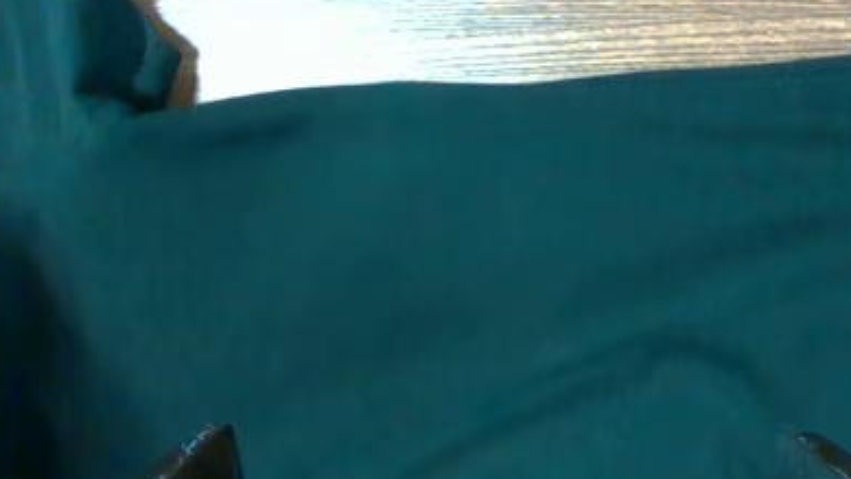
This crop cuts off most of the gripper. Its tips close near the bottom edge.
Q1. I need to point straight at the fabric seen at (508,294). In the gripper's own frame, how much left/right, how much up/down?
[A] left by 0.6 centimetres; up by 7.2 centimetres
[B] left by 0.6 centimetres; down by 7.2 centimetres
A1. B

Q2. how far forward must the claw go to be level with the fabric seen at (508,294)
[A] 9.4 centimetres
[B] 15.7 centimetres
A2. B

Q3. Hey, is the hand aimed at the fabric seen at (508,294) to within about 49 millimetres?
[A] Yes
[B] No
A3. B

